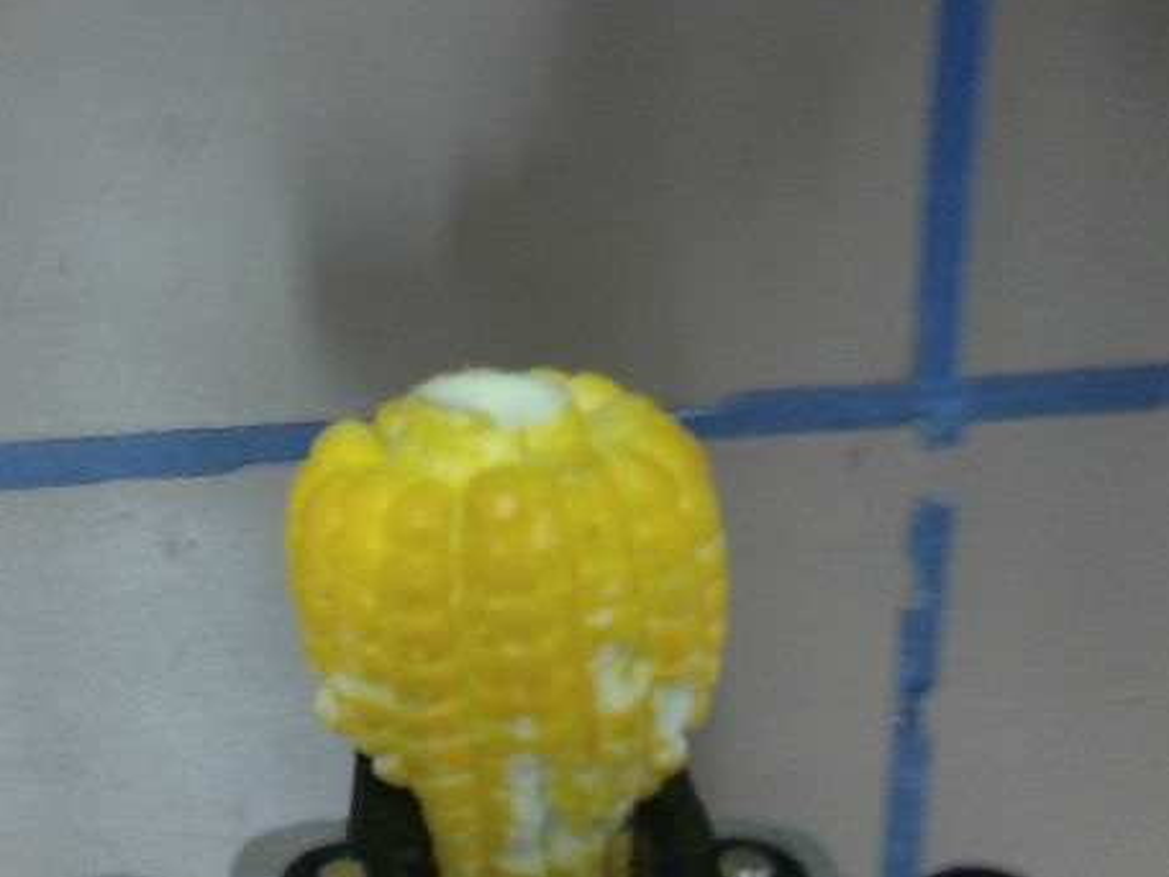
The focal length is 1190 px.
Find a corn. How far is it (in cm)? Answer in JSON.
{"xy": [506, 547], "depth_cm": 11.9}
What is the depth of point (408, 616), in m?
0.121
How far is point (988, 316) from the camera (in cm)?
23.7
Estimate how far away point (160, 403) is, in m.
0.237
